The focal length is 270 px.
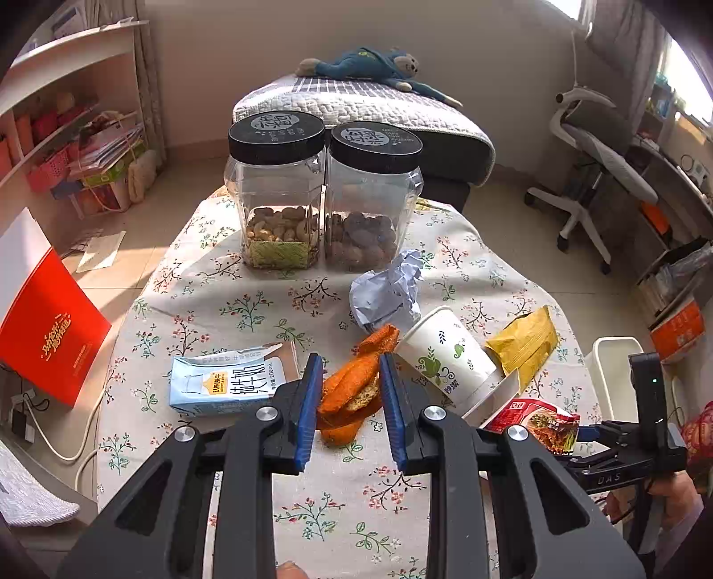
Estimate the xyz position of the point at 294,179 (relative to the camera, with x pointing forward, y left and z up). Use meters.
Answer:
(0.227, 0.051, 0.103)

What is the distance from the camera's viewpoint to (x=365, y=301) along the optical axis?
258 millimetres

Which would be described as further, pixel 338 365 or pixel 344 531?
pixel 338 365

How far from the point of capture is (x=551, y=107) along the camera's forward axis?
0.825 metres

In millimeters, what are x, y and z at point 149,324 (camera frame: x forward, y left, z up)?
(249, 228, -33)

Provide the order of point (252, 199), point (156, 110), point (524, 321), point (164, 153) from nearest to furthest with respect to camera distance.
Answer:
point (252, 199)
point (524, 321)
point (156, 110)
point (164, 153)

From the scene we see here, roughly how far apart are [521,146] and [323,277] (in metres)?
1.355

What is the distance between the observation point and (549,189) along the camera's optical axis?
1.128 m

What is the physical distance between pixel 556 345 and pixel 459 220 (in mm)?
243

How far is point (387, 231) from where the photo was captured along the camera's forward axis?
0.972 feet

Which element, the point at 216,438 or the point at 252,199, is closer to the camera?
the point at 216,438

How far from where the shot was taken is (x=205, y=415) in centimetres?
20.1

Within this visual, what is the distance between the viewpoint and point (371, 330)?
0.266 meters

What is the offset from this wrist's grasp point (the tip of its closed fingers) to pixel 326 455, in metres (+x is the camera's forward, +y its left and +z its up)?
(0.072, 0.020, -0.101)

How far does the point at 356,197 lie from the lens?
0.811 ft

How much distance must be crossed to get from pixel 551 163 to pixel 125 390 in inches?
67.17

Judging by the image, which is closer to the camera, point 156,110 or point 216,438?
point 216,438

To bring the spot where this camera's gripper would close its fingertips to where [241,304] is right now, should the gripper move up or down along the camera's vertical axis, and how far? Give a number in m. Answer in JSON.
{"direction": "up", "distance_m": 0.024}

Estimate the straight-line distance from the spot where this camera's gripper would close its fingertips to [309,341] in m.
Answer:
0.142

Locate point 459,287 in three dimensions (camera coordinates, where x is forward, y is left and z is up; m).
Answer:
(0.325, -0.135, 0.009)

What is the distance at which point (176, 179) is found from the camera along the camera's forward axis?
88.1 centimetres

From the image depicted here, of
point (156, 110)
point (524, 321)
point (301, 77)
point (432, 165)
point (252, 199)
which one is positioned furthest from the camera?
point (156, 110)

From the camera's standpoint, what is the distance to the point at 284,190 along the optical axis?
233 millimetres

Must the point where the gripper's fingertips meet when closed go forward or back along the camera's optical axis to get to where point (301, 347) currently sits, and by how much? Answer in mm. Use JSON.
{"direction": "forward", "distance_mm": 131}

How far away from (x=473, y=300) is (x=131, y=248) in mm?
915

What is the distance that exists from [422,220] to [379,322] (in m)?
0.205

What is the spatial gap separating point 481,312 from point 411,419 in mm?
282
